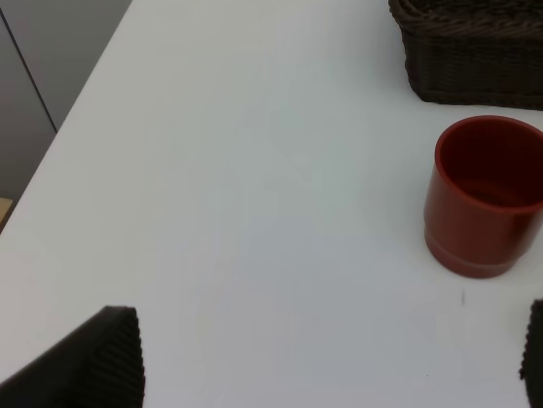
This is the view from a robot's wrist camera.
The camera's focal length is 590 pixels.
The displacement from the fingertips to the dark basket at (509, 22) in the end-effector frame is 14 centimeters right, 1 centimeter up and 34 centimeters forward.
To bring the tool in line with the red cup, nudge it right.
Along where the gripper points, the separation between its tips and the red cup is 29 centimeters.
